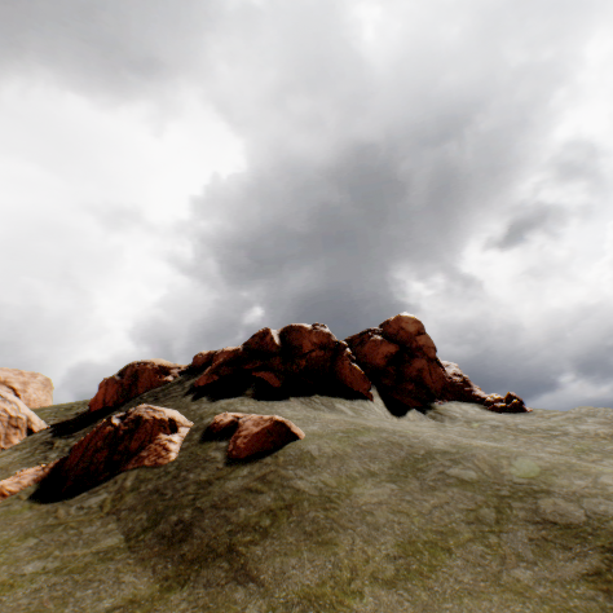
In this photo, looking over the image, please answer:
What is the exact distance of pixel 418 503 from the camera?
44.1ft

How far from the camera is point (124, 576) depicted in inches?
454

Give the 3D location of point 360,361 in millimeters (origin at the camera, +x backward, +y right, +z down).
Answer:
(-35798, 4690, 4779)

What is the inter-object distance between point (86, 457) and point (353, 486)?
1266 cm

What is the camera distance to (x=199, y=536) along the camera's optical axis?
40.6ft

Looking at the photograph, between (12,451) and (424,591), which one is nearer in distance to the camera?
(424,591)

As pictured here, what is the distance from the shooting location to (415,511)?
42.7 feet

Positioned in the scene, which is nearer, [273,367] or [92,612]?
[92,612]

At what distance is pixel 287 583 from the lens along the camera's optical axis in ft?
32.8

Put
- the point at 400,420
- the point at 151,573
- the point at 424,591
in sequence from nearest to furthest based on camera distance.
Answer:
the point at 424,591
the point at 151,573
the point at 400,420

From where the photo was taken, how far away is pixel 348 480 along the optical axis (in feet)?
47.5

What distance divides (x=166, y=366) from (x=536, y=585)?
95.6 ft

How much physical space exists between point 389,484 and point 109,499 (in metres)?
10.4

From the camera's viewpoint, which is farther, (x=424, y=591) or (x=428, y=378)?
(x=428, y=378)

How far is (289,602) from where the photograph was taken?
9439mm

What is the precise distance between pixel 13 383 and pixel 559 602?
67671mm

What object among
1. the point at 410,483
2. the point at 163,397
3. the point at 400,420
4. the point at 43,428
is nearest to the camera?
the point at 410,483

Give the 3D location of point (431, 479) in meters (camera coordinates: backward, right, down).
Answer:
(-14.92, 4.44, 6.10)

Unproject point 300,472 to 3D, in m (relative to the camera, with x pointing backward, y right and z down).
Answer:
(-14.83, -0.16, 5.76)

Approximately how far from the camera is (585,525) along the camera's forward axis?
11826 mm

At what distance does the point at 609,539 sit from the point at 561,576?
6.74ft

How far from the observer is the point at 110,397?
107 feet

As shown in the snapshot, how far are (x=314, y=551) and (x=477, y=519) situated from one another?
17.1 feet
